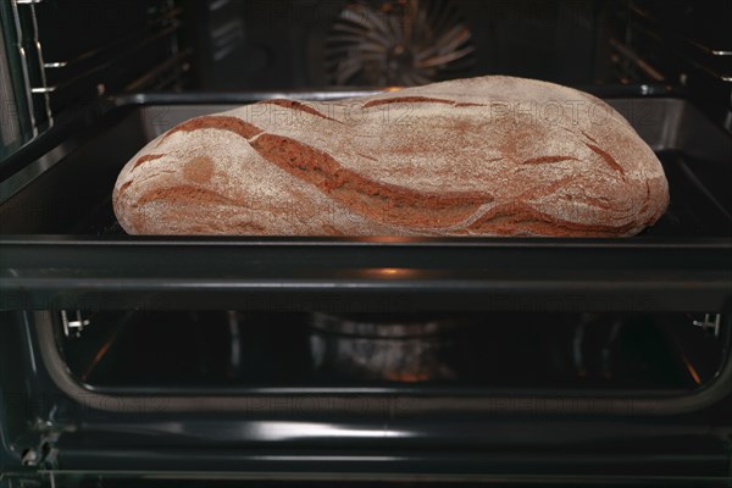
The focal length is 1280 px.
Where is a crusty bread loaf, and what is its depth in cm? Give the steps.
Position in the image: (401, 168)
Edge pixels: (118, 178), (655, 159)
Size in the image = sqrt((655 - 118)^2 + (178 - 159)^2) = 537 px
Actual size ≈ 33.5 cm
Distance from the camera = focal length * actual size / size in the image = 1280 * 33.5 / 537 = 79.9 cm
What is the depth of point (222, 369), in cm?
84.8
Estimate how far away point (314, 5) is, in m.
1.142
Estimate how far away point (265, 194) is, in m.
0.794
